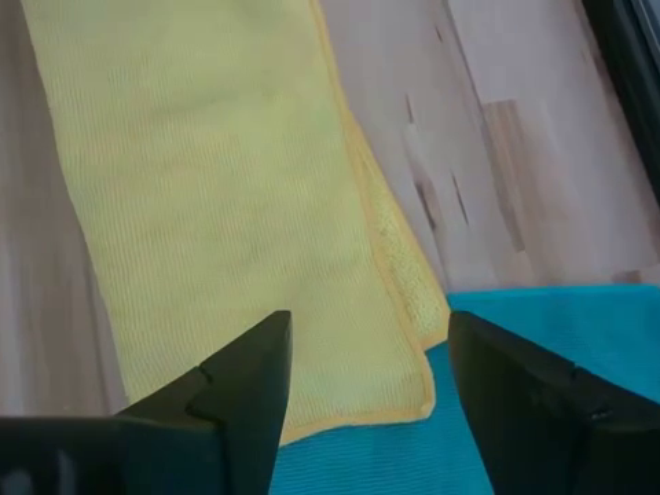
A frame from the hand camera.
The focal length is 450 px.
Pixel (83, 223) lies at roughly twenty-two centimetres from the camera.
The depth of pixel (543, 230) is twenty-six centimetres.
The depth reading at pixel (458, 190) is twenty-five centimetres.
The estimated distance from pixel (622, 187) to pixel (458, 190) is eleven centimetres.
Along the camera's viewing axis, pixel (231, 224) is twenty-three centimetres out.
